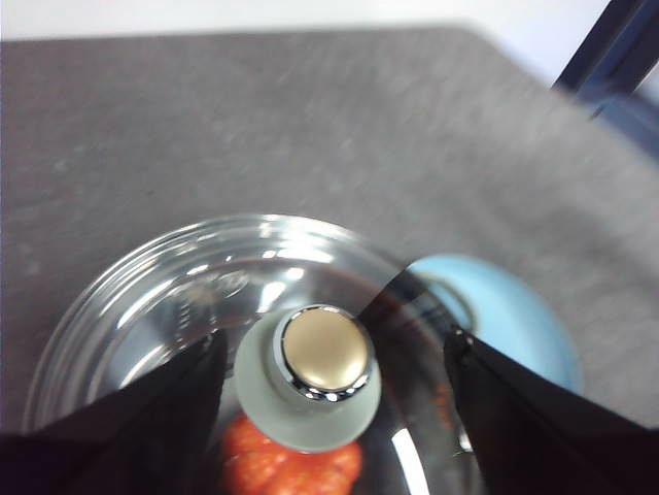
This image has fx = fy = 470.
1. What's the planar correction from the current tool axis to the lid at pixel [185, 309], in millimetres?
Go 96 mm to the left and 70 mm down.
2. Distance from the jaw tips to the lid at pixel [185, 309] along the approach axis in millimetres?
Looks like 151 mm.
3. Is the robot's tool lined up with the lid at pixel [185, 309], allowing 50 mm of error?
no
